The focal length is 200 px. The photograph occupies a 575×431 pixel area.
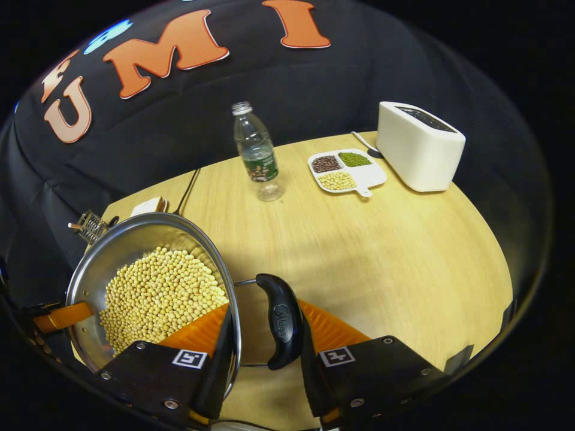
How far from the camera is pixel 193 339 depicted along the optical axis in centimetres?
7.3

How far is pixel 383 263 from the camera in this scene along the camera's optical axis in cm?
26.4

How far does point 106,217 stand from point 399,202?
896 millimetres

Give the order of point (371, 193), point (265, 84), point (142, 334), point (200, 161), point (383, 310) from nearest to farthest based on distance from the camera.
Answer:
point (142, 334) → point (383, 310) → point (371, 193) → point (265, 84) → point (200, 161)

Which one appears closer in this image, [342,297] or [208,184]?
[342,297]

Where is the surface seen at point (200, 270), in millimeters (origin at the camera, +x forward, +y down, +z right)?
(186, 69, -94)

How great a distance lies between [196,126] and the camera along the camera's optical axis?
0.472m

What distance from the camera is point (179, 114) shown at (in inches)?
16.57

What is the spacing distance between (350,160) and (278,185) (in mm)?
193

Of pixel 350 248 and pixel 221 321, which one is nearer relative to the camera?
pixel 221 321

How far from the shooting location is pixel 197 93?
0.381m

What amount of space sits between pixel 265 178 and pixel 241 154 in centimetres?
6.5

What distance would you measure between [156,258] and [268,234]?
19.4cm

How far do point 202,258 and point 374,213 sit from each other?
0.296m

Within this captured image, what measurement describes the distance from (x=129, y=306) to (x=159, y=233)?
0.122 meters

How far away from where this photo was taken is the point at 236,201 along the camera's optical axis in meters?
0.413

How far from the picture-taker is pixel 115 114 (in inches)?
12.77

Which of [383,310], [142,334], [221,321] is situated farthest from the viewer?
[383,310]

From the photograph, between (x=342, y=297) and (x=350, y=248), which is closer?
(x=342, y=297)

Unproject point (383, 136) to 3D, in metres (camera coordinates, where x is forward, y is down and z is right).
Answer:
(0.386, -0.215, 0.239)

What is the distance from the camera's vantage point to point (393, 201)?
1.119 ft

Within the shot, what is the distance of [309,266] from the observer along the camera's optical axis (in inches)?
11.15

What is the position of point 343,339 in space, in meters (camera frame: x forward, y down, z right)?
(0.080, 0.074, 0.033)
